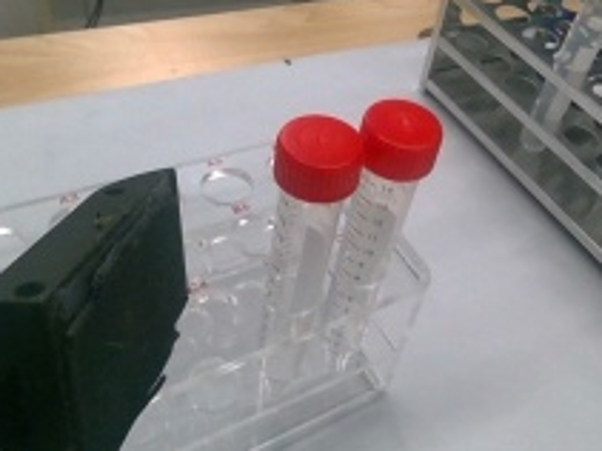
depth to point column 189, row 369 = 169 millimeters
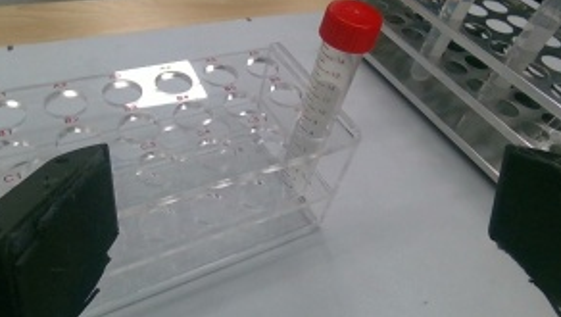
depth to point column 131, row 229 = 176 millimeters
